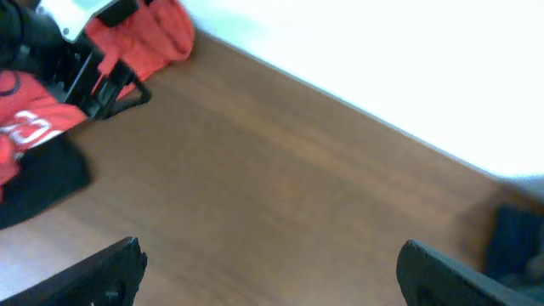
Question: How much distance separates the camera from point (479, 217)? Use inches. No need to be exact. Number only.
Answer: 19

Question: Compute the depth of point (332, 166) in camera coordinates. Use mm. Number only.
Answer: 498

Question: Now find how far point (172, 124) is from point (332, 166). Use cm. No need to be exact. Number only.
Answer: 30

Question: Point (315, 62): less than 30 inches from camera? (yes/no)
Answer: Yes

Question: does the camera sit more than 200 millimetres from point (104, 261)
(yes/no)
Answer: No

